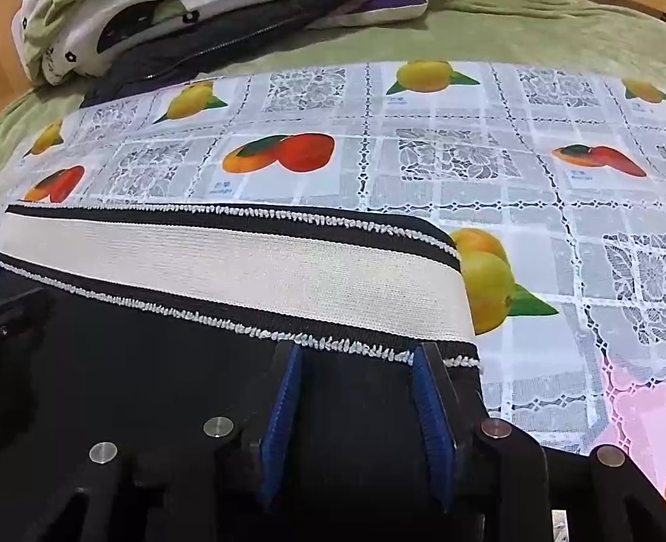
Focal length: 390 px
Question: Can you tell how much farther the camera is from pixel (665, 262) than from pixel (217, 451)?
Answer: Approximately 10.7 cm

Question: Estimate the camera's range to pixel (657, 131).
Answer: Approximately 25.2 cm

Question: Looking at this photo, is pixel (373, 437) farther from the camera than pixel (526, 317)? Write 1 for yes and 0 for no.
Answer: 0

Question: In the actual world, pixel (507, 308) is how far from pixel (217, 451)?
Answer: Approximately 15.8 cm

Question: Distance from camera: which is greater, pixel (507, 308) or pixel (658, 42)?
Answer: Pixel (658, 42)

